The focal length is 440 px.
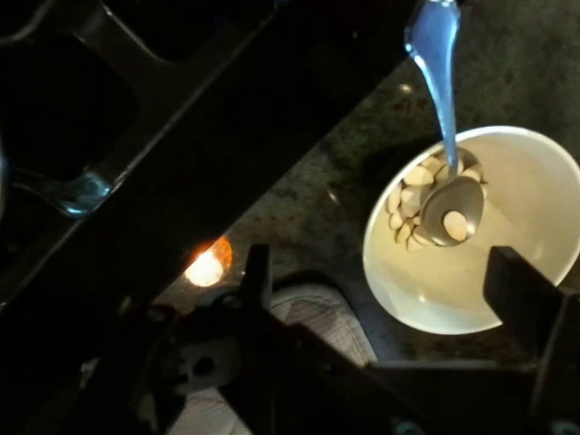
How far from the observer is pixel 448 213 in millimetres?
269

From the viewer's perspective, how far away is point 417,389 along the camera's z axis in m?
0.088

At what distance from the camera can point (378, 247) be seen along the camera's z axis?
26.7 centimetres

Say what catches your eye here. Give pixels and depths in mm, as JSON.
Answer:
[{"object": "metal spoon", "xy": [450, 208], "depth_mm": 270}, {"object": "bowl", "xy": [449, 285], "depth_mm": 282}]

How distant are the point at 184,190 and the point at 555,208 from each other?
0.212 meters

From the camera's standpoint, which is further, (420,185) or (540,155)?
(420,185)

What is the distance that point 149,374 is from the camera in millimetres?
91

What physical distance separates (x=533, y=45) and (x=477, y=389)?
225mm

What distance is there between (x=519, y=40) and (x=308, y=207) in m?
0.150

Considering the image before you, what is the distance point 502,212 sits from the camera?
0.273m

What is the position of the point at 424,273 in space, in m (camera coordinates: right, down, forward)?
(0.086, 0.036, 0.282)

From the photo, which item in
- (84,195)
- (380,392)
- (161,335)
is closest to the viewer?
(380,392)

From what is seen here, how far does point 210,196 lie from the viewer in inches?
10.38

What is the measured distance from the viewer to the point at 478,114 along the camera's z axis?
25.7 centimetres

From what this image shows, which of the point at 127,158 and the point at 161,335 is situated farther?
the point at 127,158

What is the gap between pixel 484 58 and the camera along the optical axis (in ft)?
0.805

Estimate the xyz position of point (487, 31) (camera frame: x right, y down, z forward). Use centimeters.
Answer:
(10.7, -10.1, 24.1)

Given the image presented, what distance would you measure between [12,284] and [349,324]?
0.204m
